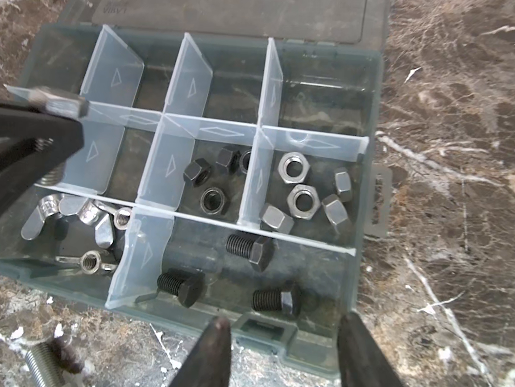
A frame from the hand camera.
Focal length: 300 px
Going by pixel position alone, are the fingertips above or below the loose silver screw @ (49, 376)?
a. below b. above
b

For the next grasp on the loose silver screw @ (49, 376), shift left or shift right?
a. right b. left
b

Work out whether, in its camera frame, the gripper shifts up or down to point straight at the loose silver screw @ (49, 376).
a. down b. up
a

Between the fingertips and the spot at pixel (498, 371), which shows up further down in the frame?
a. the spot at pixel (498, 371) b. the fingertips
a

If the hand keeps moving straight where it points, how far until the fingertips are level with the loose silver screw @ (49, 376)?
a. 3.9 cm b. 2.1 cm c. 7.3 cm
c

